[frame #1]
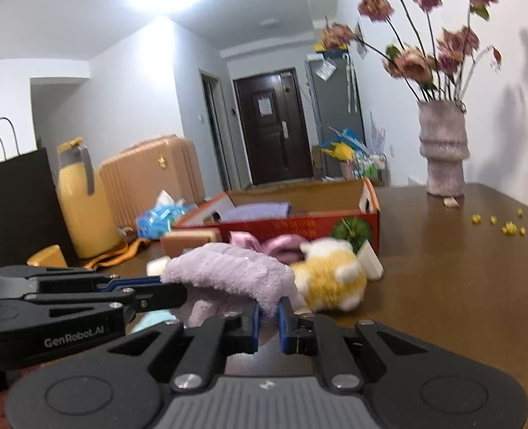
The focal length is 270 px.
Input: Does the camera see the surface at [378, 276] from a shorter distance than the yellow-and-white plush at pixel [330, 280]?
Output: No
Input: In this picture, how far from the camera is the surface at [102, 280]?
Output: The depth is 6.5 inches.
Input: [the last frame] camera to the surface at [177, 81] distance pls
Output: The depth is 107.1 inches.
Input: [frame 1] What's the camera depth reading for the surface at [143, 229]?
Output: Depth: 23.6 inches.
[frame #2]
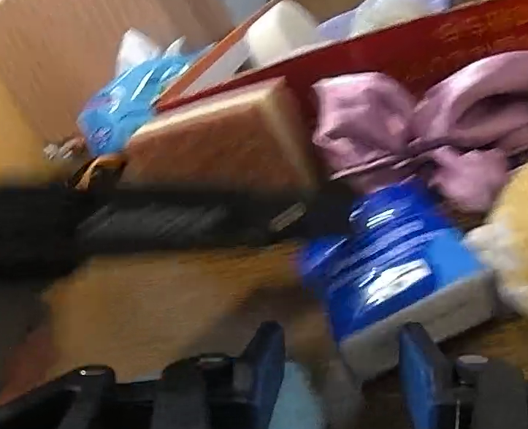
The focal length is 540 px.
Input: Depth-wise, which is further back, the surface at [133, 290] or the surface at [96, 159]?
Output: The surface at [96, 159] is further away.
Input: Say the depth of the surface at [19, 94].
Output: Roughly 26.6 inches from the viewpoint.
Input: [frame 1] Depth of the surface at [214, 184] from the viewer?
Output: 140.4 inches from the camera.
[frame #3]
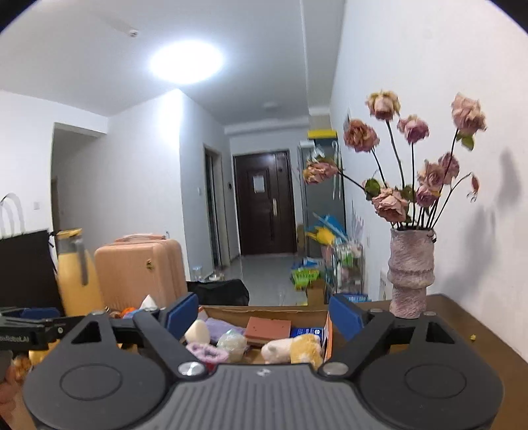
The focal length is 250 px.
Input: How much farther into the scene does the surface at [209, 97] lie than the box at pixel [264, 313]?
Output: 99.5 inches farther.
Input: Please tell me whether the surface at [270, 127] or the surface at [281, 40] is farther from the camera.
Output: Farther: the surface at [270, 127]
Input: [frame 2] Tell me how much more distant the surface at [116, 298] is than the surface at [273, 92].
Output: The surface at [116, 298] is 2.5 inches farther back.
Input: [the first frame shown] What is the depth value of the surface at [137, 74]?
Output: Roughly 105.1 inches.
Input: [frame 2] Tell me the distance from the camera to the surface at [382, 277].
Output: About 6.7 inches.
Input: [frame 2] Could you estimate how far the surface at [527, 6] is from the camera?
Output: About 8.2 inches from the camera.
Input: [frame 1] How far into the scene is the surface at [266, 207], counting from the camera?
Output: Around 21.9 inches.
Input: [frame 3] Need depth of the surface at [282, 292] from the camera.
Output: About 116.6 inches from the camera.
